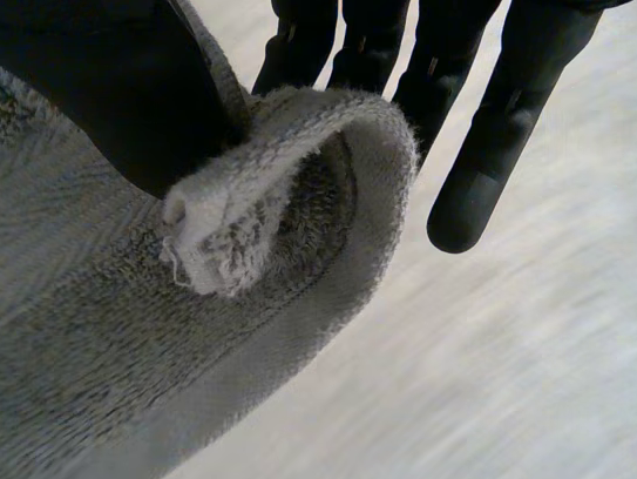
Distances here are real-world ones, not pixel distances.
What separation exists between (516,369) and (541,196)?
23.4 centimetres

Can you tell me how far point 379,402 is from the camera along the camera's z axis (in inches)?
22.26

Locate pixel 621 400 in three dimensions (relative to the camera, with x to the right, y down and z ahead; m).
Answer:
(0.434, 0.231, 0.663)

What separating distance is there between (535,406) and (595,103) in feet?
1.41

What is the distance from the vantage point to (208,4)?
0.51 m

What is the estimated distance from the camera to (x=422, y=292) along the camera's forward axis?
58.0cm

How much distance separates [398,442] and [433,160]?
353 millimetres

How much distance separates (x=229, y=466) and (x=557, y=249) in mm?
505

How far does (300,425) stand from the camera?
540mm

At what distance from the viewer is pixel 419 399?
0.58 meters

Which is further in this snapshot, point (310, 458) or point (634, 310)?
point (634, 310)

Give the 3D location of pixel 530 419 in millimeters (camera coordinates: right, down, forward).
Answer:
(286, 243, 623)

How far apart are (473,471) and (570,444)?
6.08 inches

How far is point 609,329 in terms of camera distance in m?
0.66

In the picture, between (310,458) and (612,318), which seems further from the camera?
(612,318)

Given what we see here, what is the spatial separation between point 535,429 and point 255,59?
59.7cm

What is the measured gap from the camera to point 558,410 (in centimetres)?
63.5

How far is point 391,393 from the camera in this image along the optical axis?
57.0cm

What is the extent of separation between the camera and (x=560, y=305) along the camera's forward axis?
2.082ft

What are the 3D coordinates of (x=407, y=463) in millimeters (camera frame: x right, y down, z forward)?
(111, 279, 576)
